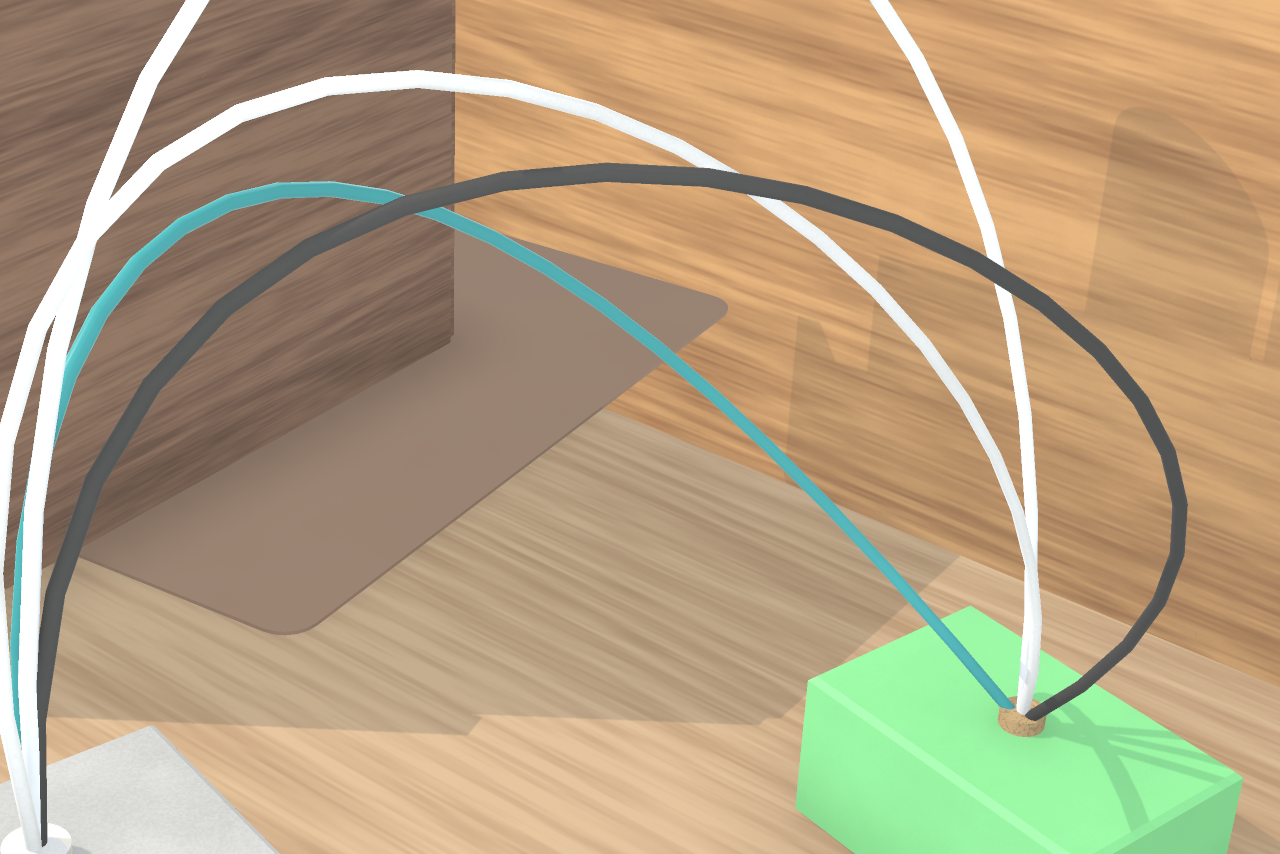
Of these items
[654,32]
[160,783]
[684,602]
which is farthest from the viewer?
[654,32]

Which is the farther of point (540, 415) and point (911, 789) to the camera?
point (540, 415)

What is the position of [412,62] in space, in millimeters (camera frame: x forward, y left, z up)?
(947, 96, 154)

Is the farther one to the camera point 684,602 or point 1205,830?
point 684,602

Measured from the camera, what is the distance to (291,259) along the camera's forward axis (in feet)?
1.436

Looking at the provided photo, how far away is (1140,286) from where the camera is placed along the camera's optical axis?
120.6 centimetres

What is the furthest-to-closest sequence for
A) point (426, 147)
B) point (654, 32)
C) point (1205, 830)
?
point (654, 32) → point (426, 147) → point (1205, 830)

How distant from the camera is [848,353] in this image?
134.6 cm

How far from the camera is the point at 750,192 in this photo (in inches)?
18.13

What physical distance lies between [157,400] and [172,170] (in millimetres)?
93

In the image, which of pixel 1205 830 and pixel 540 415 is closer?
pixel 1205 830

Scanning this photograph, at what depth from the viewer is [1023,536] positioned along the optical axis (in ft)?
2.110

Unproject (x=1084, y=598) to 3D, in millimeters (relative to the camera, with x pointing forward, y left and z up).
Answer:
(1304, -258, -99)

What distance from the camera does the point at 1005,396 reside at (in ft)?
4.221

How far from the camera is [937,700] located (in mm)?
715

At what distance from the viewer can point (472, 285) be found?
1090mm

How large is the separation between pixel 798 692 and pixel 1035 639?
0.149m

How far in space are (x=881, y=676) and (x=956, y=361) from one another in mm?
595

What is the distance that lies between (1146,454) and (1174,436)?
22mm

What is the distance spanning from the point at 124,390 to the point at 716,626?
0.801 feet

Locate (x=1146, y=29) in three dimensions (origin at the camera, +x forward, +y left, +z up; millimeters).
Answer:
(1149, -259, 203)

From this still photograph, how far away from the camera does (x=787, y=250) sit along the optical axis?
4.416ft

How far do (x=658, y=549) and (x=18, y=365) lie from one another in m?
0.496
